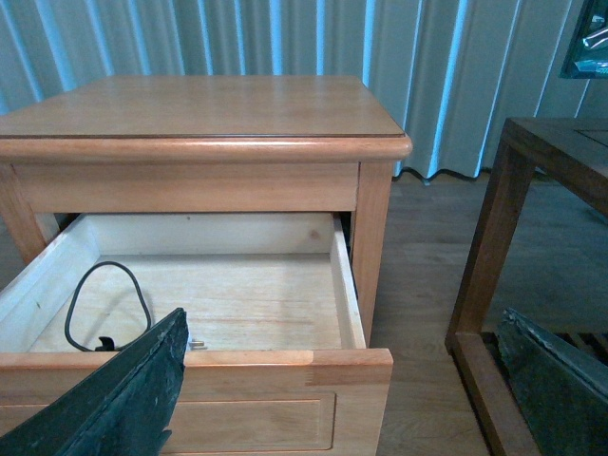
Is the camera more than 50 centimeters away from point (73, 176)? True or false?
False
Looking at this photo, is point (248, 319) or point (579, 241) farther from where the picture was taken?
point (579, 241)
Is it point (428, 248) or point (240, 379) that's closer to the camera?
point (240, 379)
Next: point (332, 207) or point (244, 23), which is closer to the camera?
point (332, 207)
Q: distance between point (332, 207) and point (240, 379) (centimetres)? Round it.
23
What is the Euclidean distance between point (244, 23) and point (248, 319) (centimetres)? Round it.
121
